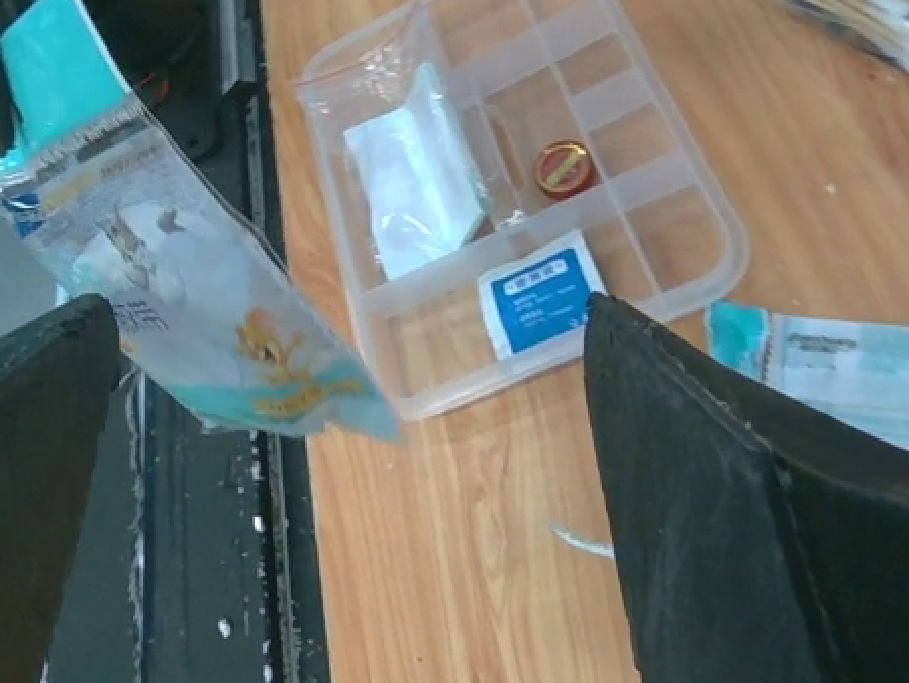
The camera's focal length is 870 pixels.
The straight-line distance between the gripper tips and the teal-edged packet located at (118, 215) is four centimetres.
